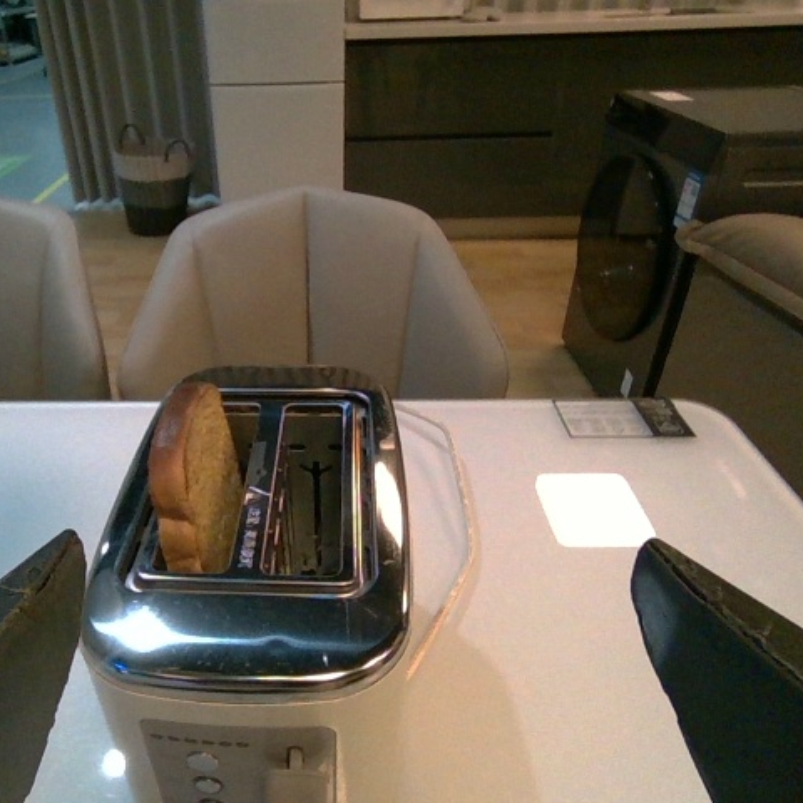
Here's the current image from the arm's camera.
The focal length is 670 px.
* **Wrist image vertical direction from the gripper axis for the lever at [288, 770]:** down
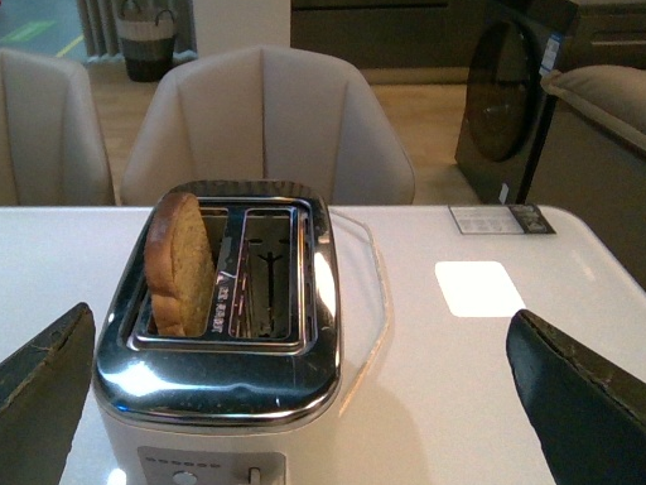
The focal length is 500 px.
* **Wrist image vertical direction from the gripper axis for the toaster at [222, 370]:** down
